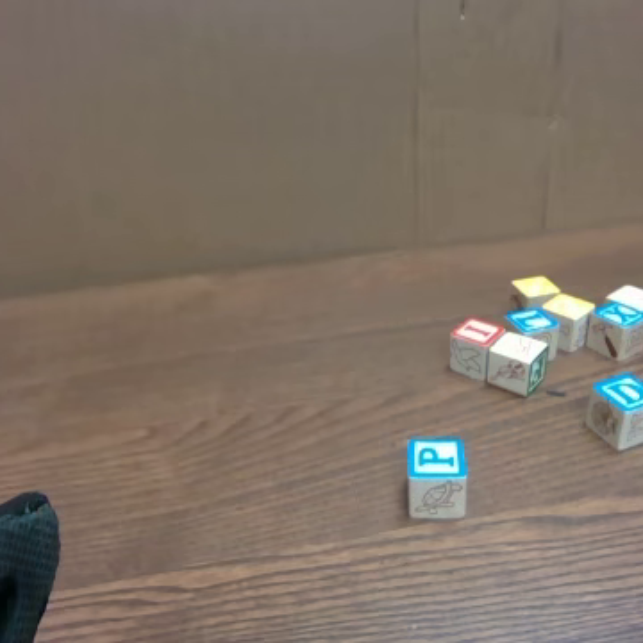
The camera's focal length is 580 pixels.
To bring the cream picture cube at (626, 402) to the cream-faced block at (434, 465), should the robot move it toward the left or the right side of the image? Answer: left
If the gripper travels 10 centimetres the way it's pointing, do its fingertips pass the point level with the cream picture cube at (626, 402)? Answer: No.
